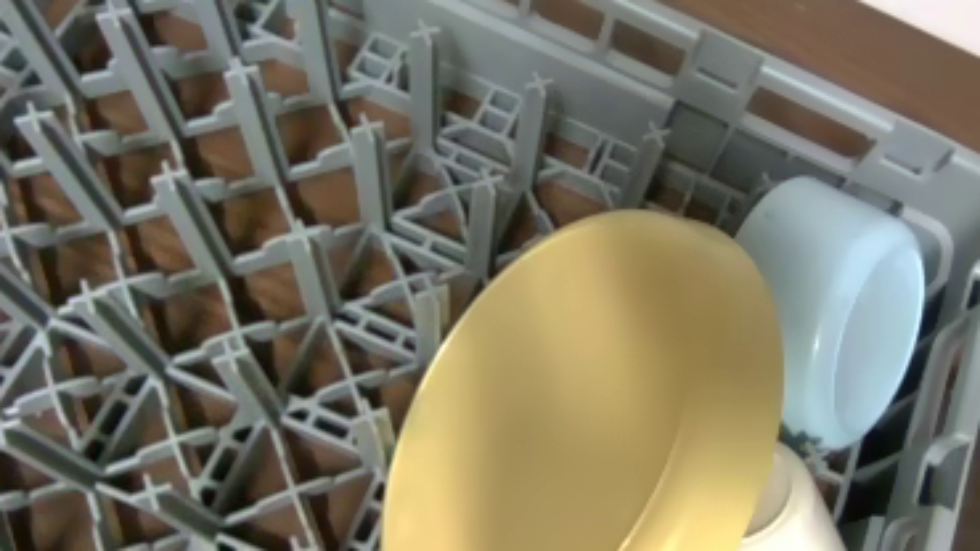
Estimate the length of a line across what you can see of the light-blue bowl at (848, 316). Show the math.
Actual size ≈ 10.6 cm
Opposite edges: (813, 178), (873, 425)
Size in the image = √((873 − 813)² + (425 − 178)²) = 254 px
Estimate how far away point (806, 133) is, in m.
0.409
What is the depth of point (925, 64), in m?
0.528
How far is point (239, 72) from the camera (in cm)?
33.6
